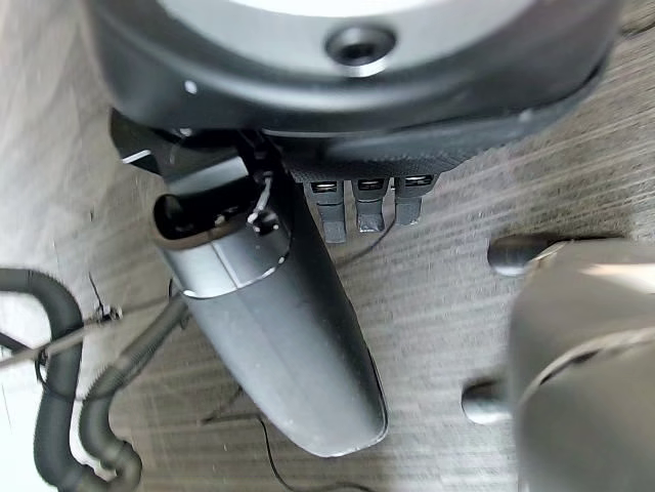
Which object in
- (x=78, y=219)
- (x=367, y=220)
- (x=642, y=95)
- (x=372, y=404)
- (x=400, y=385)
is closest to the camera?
(x=372, y=404)

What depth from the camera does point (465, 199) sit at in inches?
22.95

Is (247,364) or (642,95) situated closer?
(247,364)

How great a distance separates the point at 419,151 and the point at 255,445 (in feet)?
3.139

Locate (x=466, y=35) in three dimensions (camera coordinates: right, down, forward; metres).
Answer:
(0.021, -0.033, 0.047)

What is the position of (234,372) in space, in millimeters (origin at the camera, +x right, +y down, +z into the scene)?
(-22, 28, 73)

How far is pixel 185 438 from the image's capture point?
971 millimetres

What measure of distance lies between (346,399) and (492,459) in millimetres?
686

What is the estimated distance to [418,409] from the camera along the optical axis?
2.125ft

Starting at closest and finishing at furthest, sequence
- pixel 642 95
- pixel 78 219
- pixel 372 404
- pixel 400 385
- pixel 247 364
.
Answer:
pixel 247 364 → pixel 372 404 → pixel 642 95 → pixel 400 385 → pixel 78 219

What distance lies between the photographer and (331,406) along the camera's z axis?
0.082 metres

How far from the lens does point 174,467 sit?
101.6cm

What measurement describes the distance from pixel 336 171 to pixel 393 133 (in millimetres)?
20

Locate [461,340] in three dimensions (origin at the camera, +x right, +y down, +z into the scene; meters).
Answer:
(0.262, 0.166, 0.599)

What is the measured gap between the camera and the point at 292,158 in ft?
0.241

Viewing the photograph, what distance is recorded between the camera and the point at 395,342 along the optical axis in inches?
26.03

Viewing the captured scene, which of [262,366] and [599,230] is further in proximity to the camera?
[599,230]

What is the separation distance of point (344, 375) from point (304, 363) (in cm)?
1.6

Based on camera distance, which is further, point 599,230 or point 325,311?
point 599,230

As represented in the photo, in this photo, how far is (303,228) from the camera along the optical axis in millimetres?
67

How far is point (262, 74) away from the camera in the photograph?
1.84 inches

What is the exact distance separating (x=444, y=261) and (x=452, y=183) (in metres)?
0.151

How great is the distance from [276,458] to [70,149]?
130.2 centimetres
